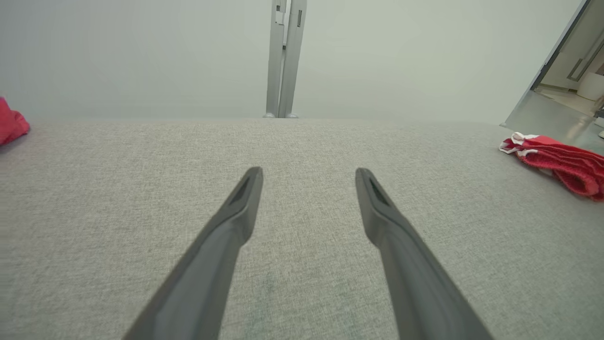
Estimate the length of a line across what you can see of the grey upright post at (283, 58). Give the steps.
True span ≈ 7.7 cm
Endpoints: (268, 57), (299, 59)
Span in the image = √((299 − 268)² + (59 − 57)²) = 31 px
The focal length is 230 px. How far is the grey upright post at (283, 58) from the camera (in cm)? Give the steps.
Depth = focal length × true span ÷ span in the image = 230 × 7.7 ÷ 31 = 57.1 cm
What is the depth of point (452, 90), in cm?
78.6
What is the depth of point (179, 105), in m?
0.577
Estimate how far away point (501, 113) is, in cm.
92.3
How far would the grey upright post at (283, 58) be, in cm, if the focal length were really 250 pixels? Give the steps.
Depth = focal length × true span ÷ span in the image = 250 × 7.7 ÷ 31 = 62.1 cm
